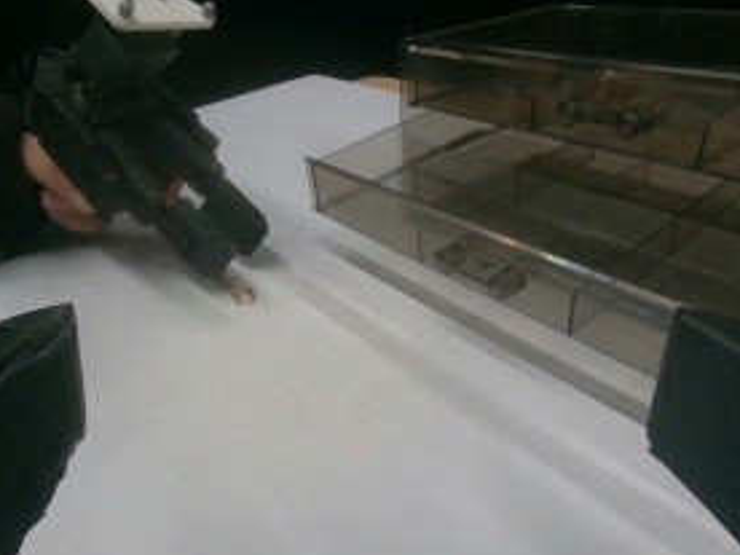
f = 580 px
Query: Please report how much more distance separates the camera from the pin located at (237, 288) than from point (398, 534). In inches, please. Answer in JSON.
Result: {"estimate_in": 4.7}
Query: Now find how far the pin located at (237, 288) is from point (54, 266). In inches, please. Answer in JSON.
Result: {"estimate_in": 4.9}
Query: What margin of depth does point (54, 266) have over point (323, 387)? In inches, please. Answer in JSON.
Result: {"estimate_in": 3.7}
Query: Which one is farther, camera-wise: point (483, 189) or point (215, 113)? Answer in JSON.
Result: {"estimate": "point (215, 113)"}
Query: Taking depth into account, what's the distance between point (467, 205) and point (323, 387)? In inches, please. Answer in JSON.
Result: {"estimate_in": 5.1}
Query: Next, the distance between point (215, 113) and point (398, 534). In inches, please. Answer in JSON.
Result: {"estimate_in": 19.6}
